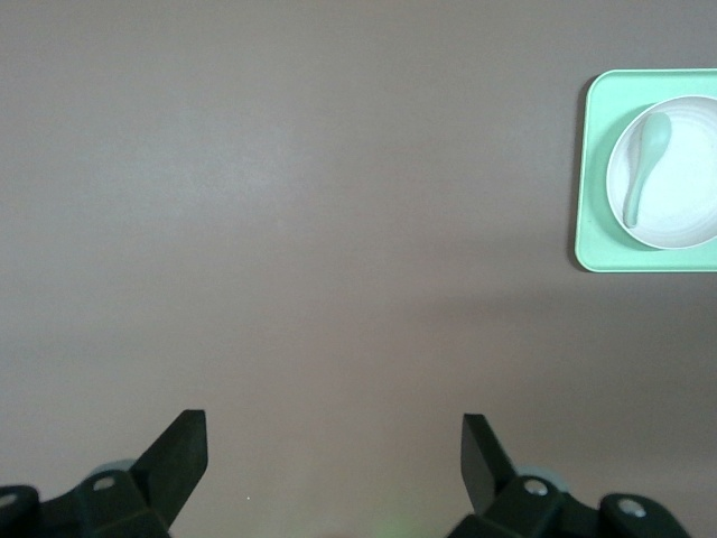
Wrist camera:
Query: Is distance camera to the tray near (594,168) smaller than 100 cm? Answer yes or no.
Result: yes
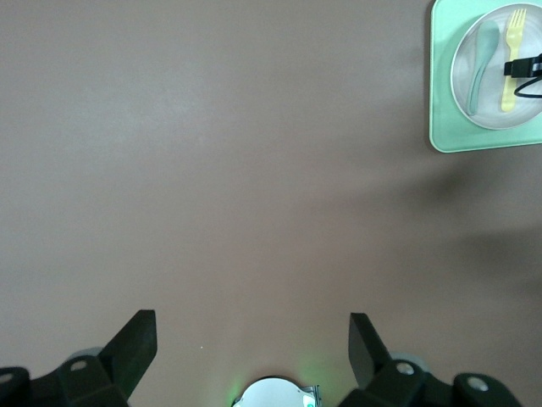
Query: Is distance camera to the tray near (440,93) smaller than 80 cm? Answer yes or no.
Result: yes
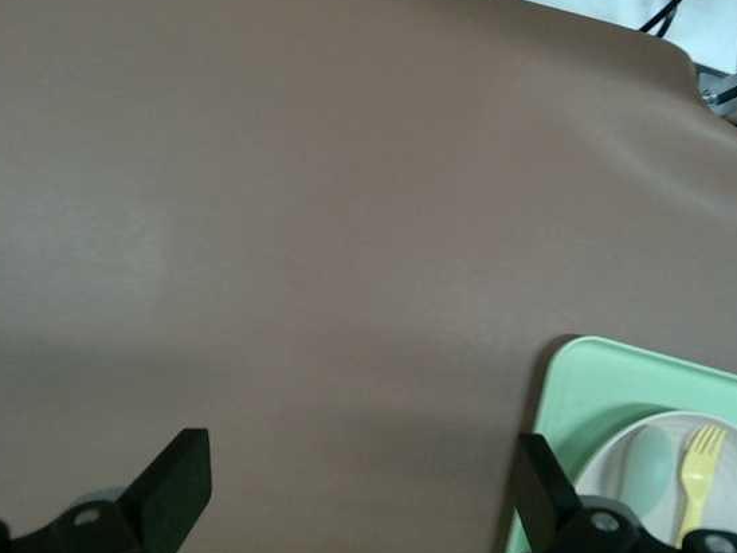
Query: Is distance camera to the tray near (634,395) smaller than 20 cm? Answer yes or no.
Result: no
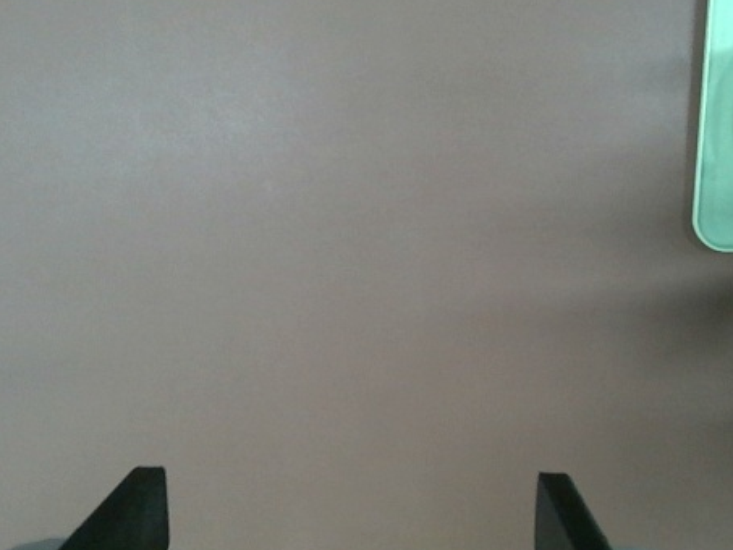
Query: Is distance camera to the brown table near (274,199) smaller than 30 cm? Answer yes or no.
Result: no
